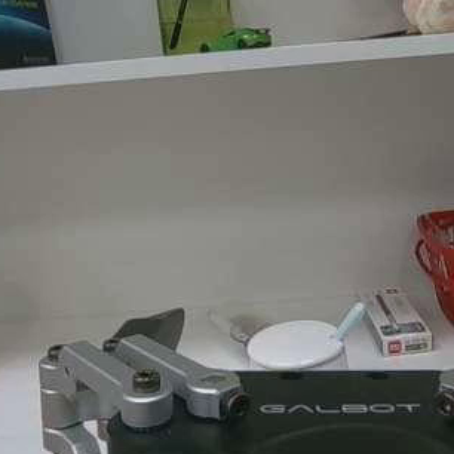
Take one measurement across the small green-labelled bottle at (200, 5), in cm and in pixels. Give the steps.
True span ≈ 8.8 cm
Edge pixels: (157, 10), (228, 3)
Span in the image = sqrt((228 - 157)^2 + (10 - 3)^2) = 71 px
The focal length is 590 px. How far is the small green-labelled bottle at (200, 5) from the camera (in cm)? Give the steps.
Depth = focal length * true span / span in the image = 590 * 8.8 / 71 = 73.1 cm
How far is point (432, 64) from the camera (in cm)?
73.8
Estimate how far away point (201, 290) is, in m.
0.832
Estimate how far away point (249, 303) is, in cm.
83.1
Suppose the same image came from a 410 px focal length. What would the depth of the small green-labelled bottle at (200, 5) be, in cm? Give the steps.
Depth = focal length * true span / span in the image = 410 * 8.8 / 71 = 50.8 cm
